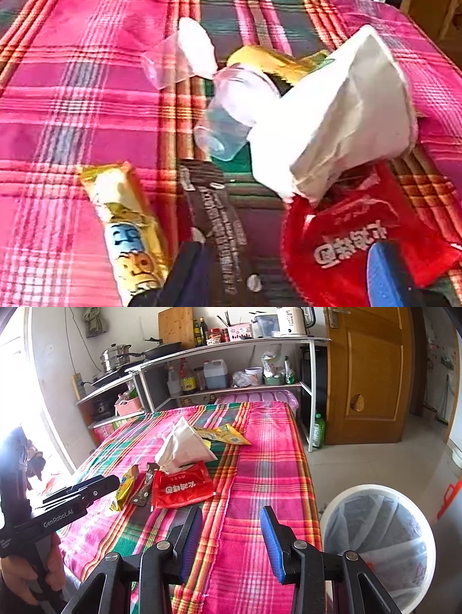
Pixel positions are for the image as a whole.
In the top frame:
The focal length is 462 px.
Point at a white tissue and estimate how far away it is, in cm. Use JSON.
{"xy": [342, 117], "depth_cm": 21.9}
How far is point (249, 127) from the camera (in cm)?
26.1
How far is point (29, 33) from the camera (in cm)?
33.7
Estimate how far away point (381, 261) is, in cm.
10.8
